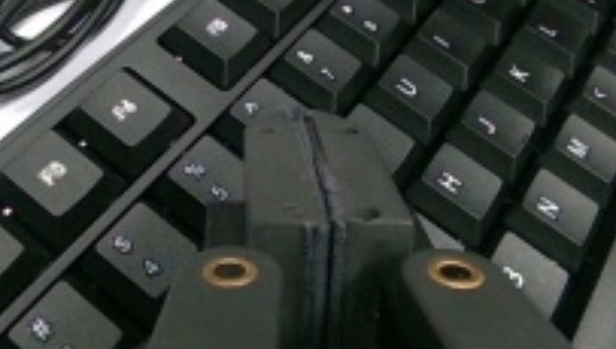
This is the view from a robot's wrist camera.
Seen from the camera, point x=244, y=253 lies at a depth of seventy-three millimetres.
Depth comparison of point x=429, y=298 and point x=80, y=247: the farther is point x=80, y=247.
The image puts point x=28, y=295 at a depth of one hundred seven millimetres.
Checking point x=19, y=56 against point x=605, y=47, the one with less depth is point x=19, y=56.
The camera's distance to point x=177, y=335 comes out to sixty-one millimetres.
